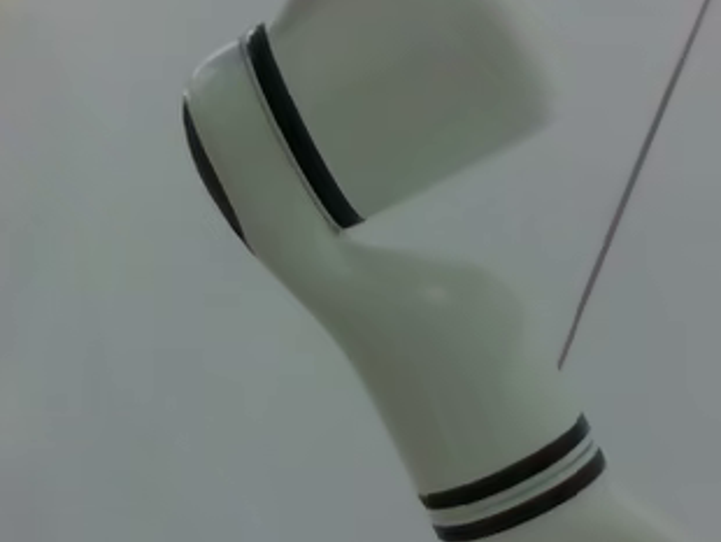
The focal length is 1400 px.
Q1. Tell me the distance from the camera to point (638,305). Give it in centimeters.
A1. About 75.4cm.

Q2. Tell me the distance from the camera to point (457,277). Give it in centimeters.
A2. About 44.4cm.

Q3. Tell me the distance from the camera to point (194,243). Give it in centimeters.
A3. About 74.2cm.

Q4. Tell me the distance from the camera to point (559,10). Give it in centimeters.
A4. About 77.7cm.

Q5. Tell me the distance from the camera to point (433,70). Give it in centimeters.
A5. About 40.9cm.

Q6. Tell me the distance from the camera to point (103,319). Give it in centimeters.
A6. About 73.2cm.

Q7. distance camera point (31,287)
Give it in centimeters.
A7. Approximately 73.2cm.

Q8. Give me the direct distance from point (433,70) to point (638,305). Give it in centimeters.
A8. Straight line: 37.5cm.

